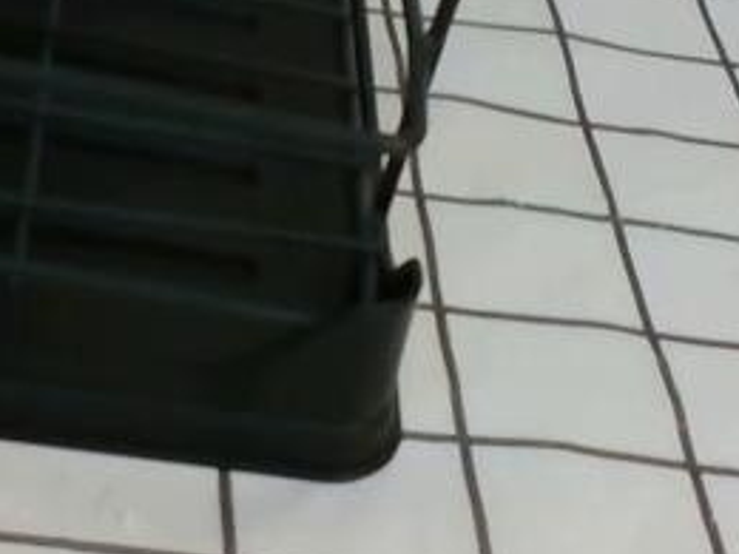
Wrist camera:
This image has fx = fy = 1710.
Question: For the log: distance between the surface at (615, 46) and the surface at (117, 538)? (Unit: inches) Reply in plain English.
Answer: The distance of the surface at (615, 46) from the surface at (117, 538) is about 10.0 inches.

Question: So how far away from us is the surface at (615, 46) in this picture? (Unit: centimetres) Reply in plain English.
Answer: The camera sees the surface at (615, 46) at a depth of 51.9 centimetres.

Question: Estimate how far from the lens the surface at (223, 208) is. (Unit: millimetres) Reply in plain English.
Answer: Along the camera's viewing axis, the surface at (223, 208) is 392 millimetres out.

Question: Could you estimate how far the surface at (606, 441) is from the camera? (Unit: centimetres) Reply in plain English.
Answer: Measured from the camera, the surface at (606, 441) is 39.1 centimetres away.

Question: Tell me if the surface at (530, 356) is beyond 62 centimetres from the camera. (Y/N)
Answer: N

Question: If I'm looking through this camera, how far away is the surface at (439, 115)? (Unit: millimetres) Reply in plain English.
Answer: The surface at (439, 115) is at a depth of 471 millimetres.

